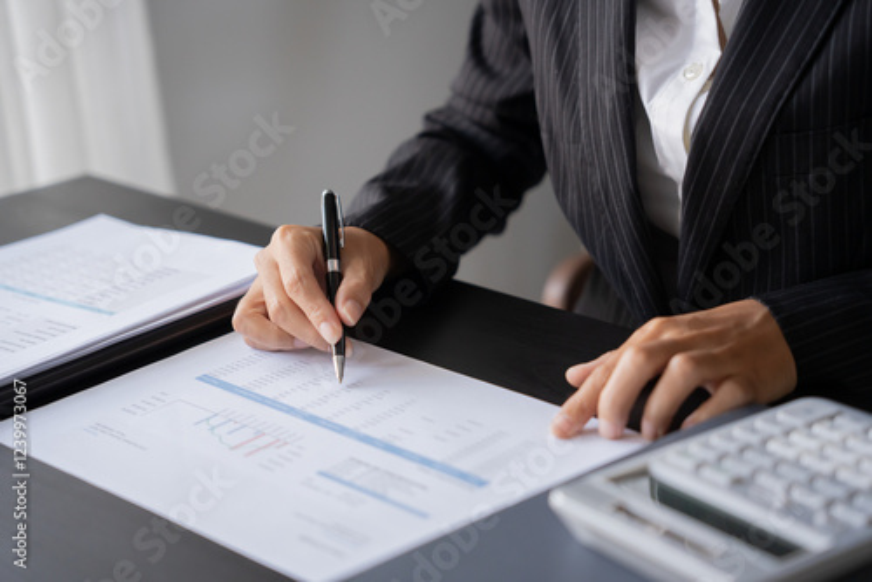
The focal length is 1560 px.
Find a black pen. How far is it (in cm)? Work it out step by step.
Pixel: (333, 263)
Endpoints: (330, 190), (340, 382)
Span in pixels = sqrt((340 - 330)**2 + (382 - 190)**2) = 192 px
Real span ~ 13.2 cm
Distance from the camera = focal length * real span / span in pixels = 1560 * 13.2 / 192 = 107.2 cm
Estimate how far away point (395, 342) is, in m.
1.040
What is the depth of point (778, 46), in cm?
106.3
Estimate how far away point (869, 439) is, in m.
0.824
